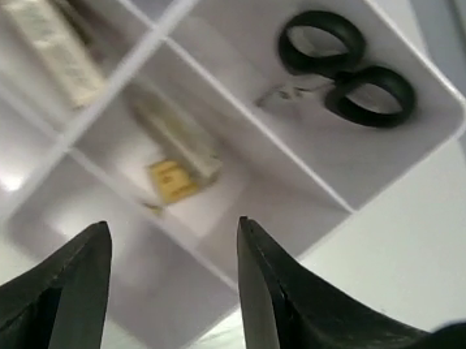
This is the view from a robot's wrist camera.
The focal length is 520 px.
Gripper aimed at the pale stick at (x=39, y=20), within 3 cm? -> nope
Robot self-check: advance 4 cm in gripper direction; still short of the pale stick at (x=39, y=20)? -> yep
